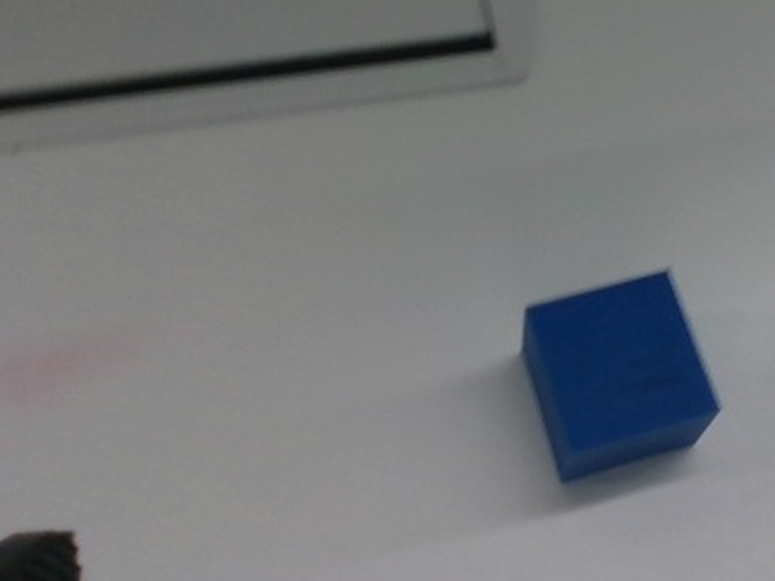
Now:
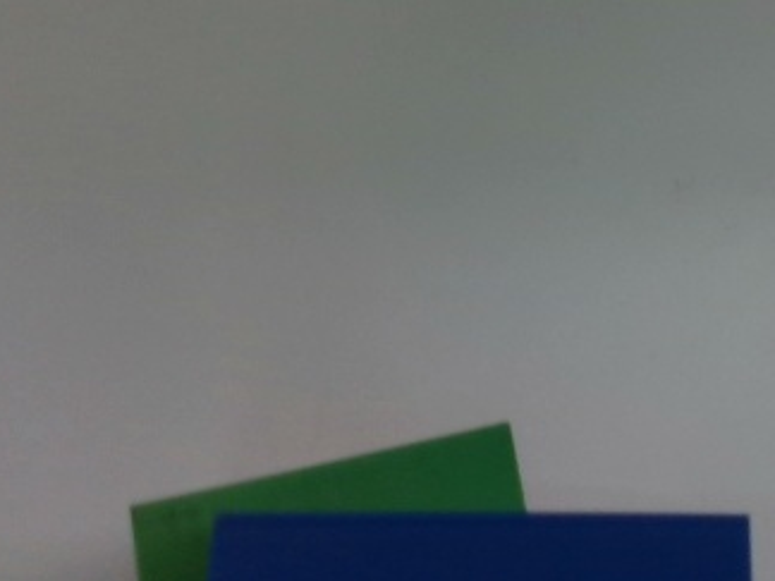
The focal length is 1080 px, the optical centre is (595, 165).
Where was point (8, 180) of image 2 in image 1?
[765, 199]
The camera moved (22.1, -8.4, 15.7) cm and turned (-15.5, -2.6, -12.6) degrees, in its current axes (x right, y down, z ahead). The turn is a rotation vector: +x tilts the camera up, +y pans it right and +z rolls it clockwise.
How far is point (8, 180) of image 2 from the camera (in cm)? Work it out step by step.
In image 1: (765, 199)
Lens distortion: small
With the camera's turn undone = (765, 199) rotated by (15.5, 2.6, 12.6) degrees = (841, -53)
Disparity in x = 841 - 8 = 833 px
Pixels from centre = 841 - 595 = 246 px
Depth = (focal length · move right - pixels from centre · move ahead) / disparity = (1080 · 22.1 - 246 · 15.7) / 833 = (23868 - 3862.2) / 833 = 20005.8 / 833 = 24.0 cm
